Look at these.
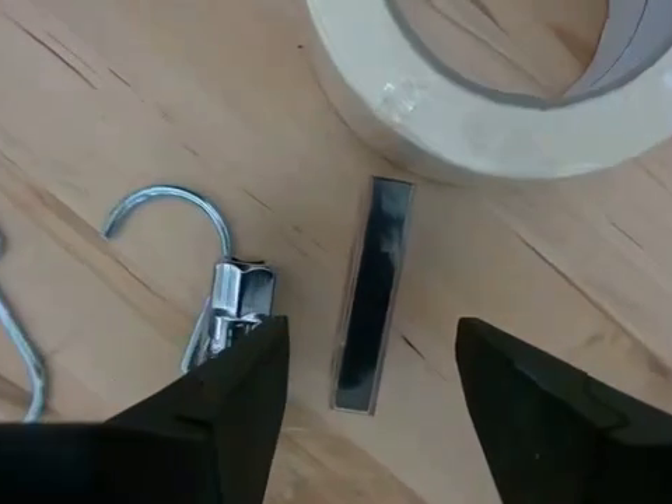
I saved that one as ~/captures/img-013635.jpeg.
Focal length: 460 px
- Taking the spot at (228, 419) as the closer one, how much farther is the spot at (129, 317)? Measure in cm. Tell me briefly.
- 8.4 cm, approximately.
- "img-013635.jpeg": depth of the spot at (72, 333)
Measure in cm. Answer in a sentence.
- The depth is 14.7 cm.
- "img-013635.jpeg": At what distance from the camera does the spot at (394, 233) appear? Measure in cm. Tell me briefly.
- Roughly 13.1 cm.
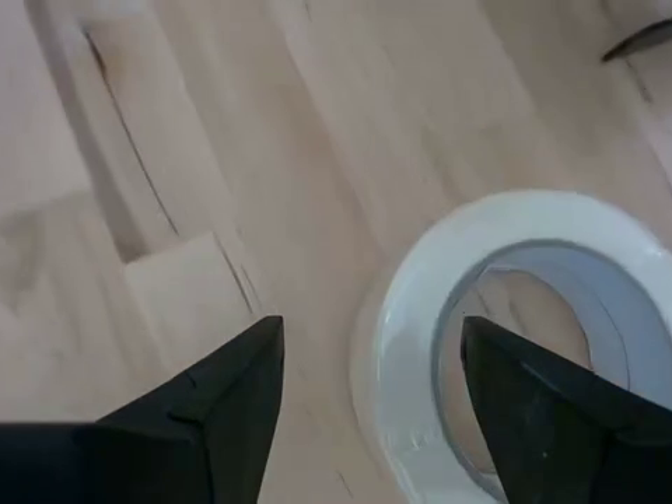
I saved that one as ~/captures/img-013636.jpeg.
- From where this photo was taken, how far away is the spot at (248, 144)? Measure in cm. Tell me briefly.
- 17.1 cm or so.
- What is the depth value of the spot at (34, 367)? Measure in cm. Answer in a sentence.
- The spot at (34, 367) sits about 14.6 cm away.
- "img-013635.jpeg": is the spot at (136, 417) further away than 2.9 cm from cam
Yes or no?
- yes
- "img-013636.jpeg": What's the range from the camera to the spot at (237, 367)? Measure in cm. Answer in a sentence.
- The spot at (237, 367) sits about 7.5 cm away.
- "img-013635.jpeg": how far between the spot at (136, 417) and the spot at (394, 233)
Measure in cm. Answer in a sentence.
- I'd say 8.9 cm.
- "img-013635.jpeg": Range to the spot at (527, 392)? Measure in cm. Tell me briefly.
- Approximately 7.5 cm.
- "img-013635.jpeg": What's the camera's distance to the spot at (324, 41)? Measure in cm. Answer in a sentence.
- I'd estimate 10.6 cm.
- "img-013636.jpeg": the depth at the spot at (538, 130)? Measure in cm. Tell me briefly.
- About 19.1 cm from the camera.
